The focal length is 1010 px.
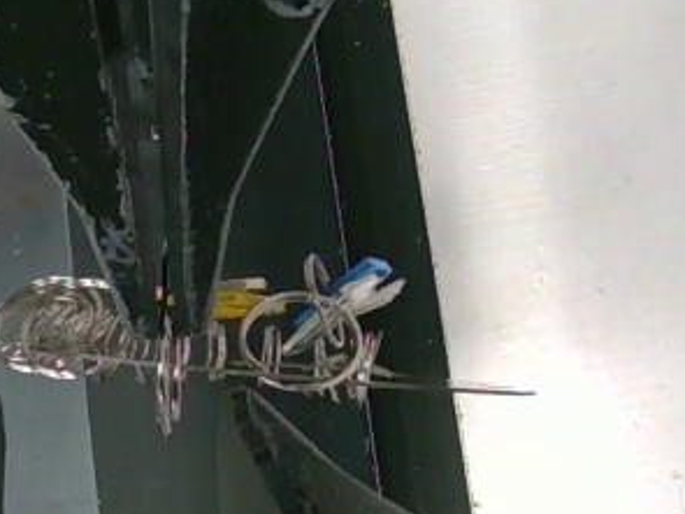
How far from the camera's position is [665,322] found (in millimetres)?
439

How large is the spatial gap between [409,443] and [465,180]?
0.115m

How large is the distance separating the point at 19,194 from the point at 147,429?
13.2cm

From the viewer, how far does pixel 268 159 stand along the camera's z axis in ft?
1.526

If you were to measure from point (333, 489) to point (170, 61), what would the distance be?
0.164 ft

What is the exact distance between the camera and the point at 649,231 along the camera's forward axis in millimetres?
444

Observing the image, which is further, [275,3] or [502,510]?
[502,510]

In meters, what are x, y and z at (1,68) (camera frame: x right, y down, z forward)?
(-0.037, -0.021, 0.104)

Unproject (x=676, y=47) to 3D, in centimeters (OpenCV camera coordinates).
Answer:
(13.2, -8.5, 45.2)

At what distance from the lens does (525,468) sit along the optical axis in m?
0.438

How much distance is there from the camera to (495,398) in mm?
443

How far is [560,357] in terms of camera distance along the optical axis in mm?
442

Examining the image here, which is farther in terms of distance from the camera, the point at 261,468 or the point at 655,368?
the point at 655,368

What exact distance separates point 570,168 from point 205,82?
0.354 metres

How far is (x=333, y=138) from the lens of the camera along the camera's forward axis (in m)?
0.464

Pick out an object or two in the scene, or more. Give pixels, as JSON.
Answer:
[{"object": "keyring", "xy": [163, 350]}]

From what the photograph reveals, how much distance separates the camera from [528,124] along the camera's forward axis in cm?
45.5

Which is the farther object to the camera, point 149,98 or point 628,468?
point 628,468
